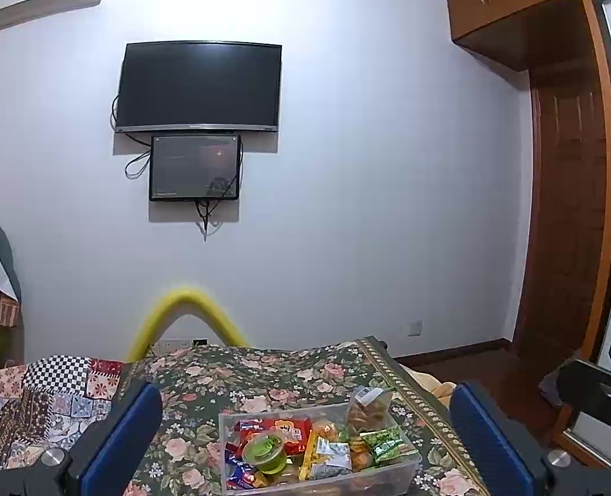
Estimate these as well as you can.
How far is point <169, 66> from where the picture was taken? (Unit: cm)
133.1 cm.
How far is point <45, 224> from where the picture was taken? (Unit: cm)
131.6 cm.
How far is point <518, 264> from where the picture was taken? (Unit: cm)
212.5 cm.
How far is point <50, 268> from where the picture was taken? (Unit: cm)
134.5 cm.
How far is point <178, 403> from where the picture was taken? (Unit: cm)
58.2 cm.
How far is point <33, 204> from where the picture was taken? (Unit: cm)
128.5 cm.
